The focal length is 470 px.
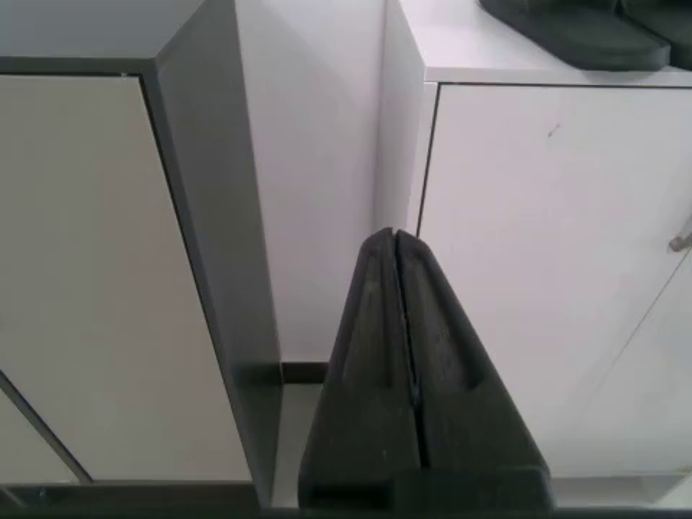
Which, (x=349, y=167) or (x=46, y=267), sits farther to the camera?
(x=349, y=167)

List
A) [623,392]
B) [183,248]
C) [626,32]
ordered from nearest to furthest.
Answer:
[626,32] < [183,248] < [623,392]

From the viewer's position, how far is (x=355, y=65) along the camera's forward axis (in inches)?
22.21

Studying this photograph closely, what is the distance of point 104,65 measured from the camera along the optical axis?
312 mm

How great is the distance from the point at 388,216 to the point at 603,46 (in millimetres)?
248

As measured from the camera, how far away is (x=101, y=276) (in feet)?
1.391

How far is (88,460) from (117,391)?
0.196 m

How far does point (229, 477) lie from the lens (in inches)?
27.33

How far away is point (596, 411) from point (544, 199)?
1.192 ft

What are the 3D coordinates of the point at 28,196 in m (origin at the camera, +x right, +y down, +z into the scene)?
(-0.246, -0.048, 0.369)

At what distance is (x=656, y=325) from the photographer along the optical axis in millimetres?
477

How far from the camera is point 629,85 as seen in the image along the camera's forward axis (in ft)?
1.020

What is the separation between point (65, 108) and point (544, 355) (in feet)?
1.611

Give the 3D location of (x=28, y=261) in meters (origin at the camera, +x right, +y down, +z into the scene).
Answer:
(-0.275, 0.002, 0.412)

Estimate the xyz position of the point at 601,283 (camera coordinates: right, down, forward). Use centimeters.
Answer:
(23.9, 2.2, 43.4)

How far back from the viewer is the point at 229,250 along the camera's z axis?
0.515 metres

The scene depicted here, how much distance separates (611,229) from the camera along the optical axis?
1.285 ft

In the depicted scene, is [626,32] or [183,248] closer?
[626,32]

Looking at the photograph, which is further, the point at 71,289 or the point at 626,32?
the point at 71,289

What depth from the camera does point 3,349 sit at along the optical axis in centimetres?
48.9

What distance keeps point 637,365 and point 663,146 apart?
0.289 m

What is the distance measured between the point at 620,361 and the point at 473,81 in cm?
38.1

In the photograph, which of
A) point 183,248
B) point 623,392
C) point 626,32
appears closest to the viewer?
point 626,32
